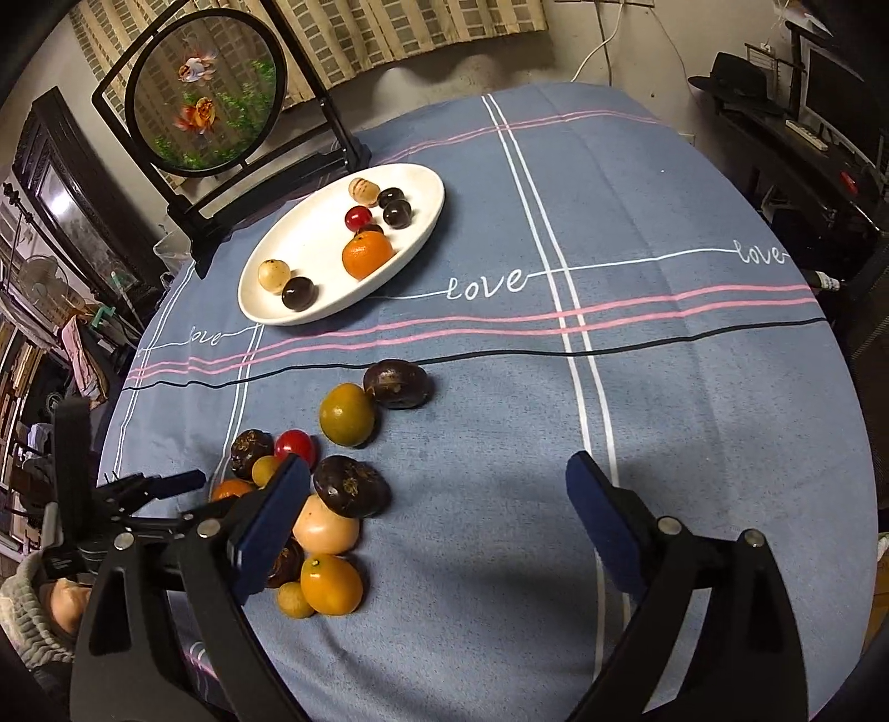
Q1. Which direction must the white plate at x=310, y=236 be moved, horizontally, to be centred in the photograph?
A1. right

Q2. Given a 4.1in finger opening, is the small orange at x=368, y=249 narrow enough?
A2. yes

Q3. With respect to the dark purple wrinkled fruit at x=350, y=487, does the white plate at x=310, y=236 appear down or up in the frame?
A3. up

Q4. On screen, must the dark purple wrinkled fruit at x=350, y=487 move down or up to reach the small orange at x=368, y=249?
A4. up

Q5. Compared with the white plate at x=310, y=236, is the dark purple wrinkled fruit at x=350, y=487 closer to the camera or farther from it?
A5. closer

